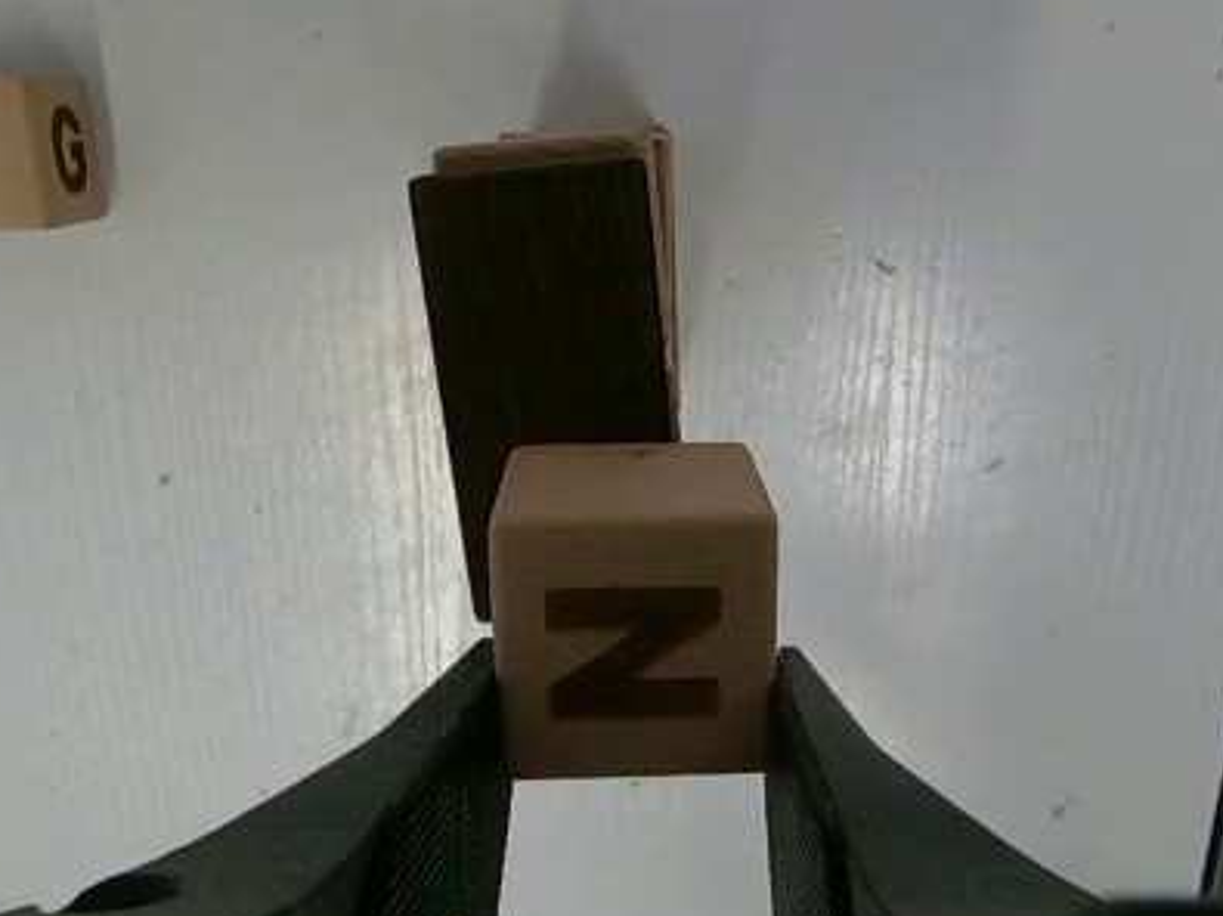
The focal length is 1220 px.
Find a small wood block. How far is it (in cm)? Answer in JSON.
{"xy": [636, 552], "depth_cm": 12.4}
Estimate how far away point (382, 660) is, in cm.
31.1
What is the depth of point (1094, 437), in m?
0.303
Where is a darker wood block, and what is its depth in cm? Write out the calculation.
Location: (540, 258)
Edge pixels: (443, 398), (666, 365)
Apparent size = √((666 − 443)² + (398 − 365)²) = 225 px
Real size ≈ 2.9 cm
Distance from the camera = focal length × real size / apparent size = 1220 × 2.9 / 225 = 15.7 cm
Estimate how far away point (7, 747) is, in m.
0.313
